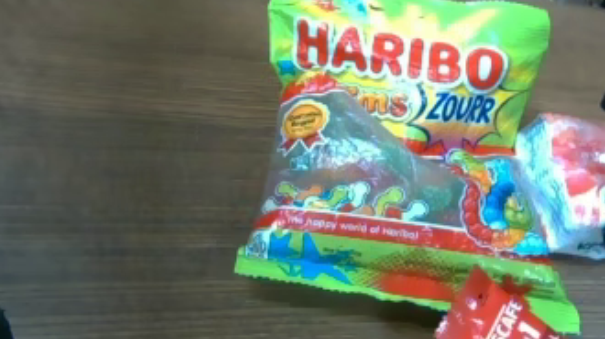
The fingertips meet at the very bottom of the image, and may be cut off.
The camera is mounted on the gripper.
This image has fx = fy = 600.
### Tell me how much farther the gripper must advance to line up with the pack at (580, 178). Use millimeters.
~165 millimeters

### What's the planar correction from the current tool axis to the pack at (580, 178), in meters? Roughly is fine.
Right 0.12 meters and down 0.07 meters

